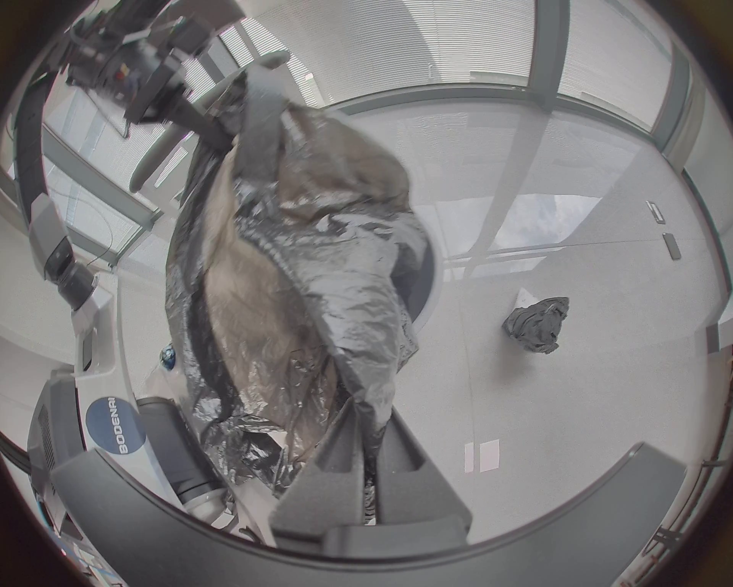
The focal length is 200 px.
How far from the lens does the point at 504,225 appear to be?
1.455 ft

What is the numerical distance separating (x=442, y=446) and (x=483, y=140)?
37.36 inches

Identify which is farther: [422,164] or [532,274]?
[422,164]

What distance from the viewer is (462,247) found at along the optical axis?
456 millimetres

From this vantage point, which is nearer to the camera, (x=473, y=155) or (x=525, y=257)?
(x=525, y=257)

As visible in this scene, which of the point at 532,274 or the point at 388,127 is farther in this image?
the point at 388,127

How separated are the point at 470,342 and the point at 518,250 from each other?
0.886 ft

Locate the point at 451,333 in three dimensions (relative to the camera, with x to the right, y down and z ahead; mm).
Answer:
(183, 84, 401)

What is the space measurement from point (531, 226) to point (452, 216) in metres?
0.227

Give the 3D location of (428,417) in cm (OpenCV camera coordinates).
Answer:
(12.3, 24.6, 34.4)

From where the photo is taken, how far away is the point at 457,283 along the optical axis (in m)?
0.433

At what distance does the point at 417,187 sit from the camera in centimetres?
54.7

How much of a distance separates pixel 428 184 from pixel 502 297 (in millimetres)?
388

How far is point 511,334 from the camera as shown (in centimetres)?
33.2

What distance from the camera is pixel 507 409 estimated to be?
313 millimetres

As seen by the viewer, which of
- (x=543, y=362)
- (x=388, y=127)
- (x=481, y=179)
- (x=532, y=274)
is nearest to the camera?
(x=543, y=362)

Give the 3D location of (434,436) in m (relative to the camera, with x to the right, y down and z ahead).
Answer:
(0.136, 0.284, 0.330)

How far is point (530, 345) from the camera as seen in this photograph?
27.8 cm

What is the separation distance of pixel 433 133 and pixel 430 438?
0.963m

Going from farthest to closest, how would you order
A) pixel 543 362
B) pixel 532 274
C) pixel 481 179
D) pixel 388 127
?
pixel 388 127, pixel 481 179, pixel 532 274, pixel 543 362

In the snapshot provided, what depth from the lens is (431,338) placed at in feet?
1.339

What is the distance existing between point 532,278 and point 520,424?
32.8cm

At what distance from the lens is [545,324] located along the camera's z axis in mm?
227
